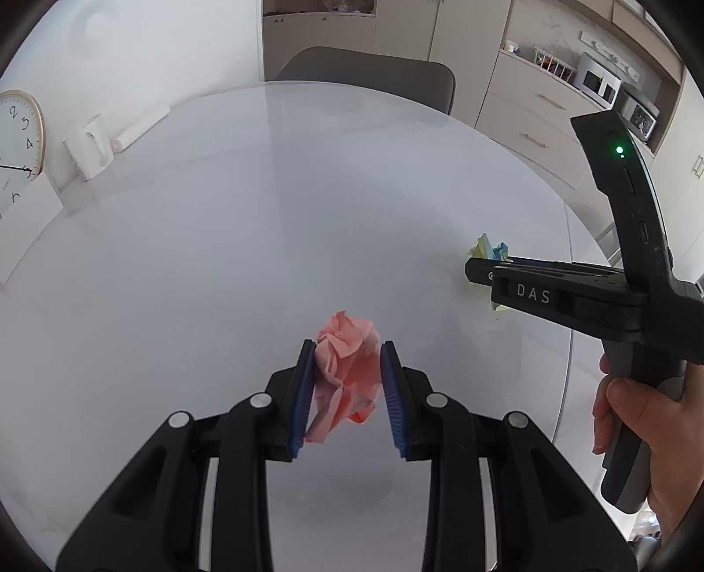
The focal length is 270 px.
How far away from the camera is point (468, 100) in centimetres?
126.4

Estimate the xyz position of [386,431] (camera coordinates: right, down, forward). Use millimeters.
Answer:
(23, 87, 146)

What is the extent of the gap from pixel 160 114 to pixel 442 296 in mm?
620

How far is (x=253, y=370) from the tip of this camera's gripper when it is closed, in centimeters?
6.9

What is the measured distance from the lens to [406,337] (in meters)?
0.181

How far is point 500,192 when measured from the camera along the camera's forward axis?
11.53 inches

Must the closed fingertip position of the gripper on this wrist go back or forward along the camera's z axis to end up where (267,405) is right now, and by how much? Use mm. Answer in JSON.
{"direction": "back", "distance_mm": 57}

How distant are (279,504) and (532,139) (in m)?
1.919

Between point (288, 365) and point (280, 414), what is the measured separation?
9.3 cm

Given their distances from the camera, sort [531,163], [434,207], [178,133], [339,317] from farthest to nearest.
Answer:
1. [531,163]
2. [178,133]
3. [434,207]
4. [339,317]

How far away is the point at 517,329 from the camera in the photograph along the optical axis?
0.189 meters

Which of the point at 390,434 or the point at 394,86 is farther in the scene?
the point at 394,86

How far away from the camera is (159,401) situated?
139mm

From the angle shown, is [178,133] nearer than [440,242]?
No

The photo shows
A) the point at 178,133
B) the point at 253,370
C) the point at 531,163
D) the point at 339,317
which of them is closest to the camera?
the point at 339,317

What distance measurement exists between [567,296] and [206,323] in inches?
8.38

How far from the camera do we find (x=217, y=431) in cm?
6.6

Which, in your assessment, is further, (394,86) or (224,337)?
(394,86)

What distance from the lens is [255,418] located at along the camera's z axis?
68 millimetres

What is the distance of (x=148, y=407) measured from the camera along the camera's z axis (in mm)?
135

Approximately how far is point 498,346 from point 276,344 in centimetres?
16.1

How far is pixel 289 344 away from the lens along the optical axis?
17.2 cm

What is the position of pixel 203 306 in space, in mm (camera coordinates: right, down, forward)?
(-106, 14, 181)

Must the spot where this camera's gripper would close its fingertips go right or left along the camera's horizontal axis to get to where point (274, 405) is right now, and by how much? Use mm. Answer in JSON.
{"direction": "left", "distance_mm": 22}

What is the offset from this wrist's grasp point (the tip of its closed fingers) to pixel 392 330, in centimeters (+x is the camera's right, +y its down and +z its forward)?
(3.1, -0.5, 5.2)

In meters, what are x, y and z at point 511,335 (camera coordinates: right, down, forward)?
(0.131, 0.039, 0.185)

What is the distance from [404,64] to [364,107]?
22.6cm
